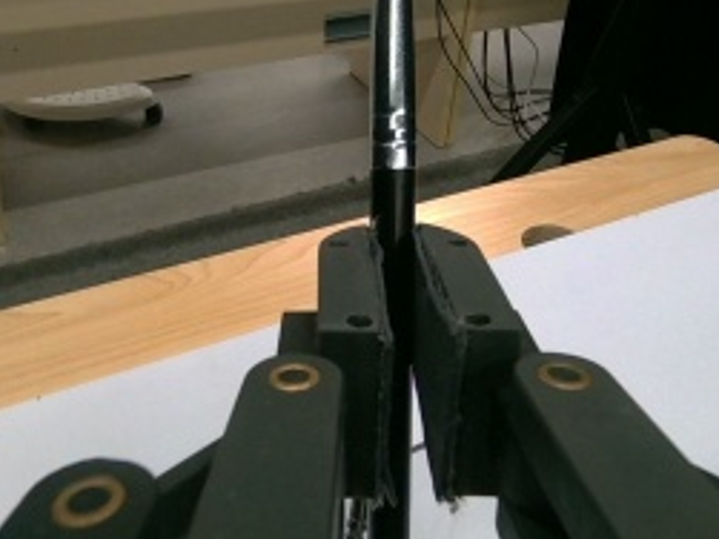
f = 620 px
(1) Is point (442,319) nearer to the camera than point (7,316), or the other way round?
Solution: point (442,319)
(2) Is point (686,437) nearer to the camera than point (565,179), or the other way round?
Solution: point (686,437)
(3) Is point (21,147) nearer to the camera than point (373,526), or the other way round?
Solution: point (373,526)
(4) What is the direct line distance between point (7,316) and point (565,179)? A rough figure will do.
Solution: 43 cm
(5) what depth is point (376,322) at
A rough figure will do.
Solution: 8 cm
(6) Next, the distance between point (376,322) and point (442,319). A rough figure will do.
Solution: 1 cm
